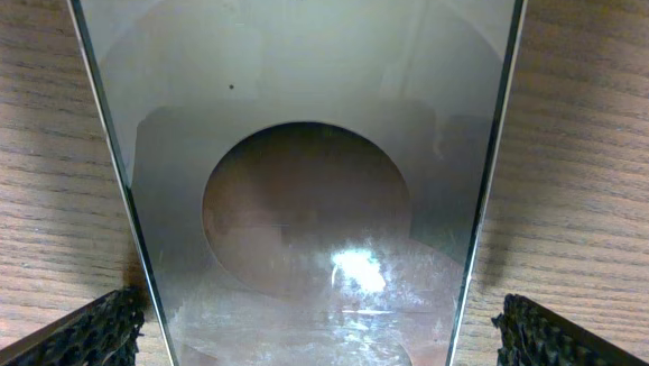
Operator: How much distance separates the camera from point (216, 159)?
Robot: 8.0 cm
Operator: How far do you reckon point (142, 69) is from point (26, 126)?
Robot: 3.0 cm
Operator: Which would the camera see as farther away: point (26, 126) or point (65, 303)?
Robot: point (65, 303)
Operator: I'm wondering how far point (65, 303) is from point (322, 266).
Robot: 7.1 cm
Operator: From this vantage point, how far off is point (414, 206)?
Robot: 8.6 cm
